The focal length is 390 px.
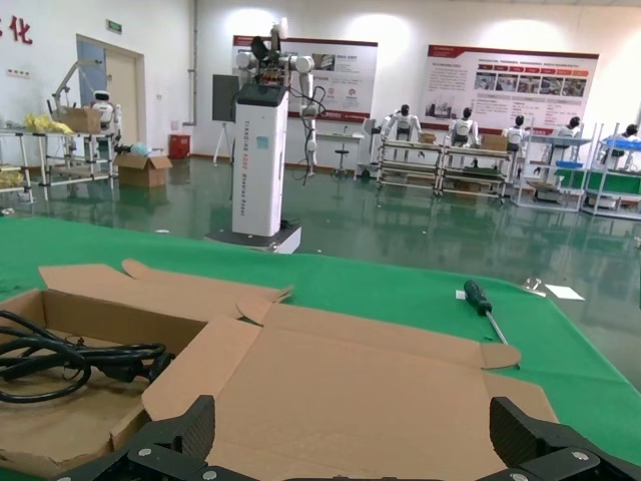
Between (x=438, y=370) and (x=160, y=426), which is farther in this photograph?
(x=438, y=370)

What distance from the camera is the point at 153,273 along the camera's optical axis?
67.7cm

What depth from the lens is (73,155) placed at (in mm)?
4837

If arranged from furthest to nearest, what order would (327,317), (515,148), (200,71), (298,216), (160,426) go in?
(200,71), (515,148), (298,216), (327,317), (160,426)

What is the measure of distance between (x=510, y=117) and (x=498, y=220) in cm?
227.9

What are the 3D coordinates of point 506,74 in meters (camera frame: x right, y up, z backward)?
(2.798, 2.563, -5.927)

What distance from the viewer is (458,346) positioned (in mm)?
488

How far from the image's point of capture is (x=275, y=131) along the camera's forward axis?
242.6 cm

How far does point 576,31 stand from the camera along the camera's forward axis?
565.0 cm

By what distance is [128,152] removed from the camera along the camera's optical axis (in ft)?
16.909

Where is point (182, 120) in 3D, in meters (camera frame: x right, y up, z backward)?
(-2.464, 2.151, -6.884)

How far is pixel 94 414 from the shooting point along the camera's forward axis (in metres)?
0.361

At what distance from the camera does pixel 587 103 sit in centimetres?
580.9

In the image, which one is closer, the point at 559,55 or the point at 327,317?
the point at 327,317

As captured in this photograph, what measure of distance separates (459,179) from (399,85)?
5.989 feet

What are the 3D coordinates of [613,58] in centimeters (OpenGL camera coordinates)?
(421.0, 266.8, -561.8)

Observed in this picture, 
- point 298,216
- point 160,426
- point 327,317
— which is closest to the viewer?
point 160,426

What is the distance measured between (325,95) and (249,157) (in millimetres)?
4117

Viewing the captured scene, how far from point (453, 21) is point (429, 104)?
1244 mm

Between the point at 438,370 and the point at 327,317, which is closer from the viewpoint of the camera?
the point at 438,370

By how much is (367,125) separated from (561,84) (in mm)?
2952

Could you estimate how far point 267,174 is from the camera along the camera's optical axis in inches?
98.39

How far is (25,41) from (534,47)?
266.40 inches
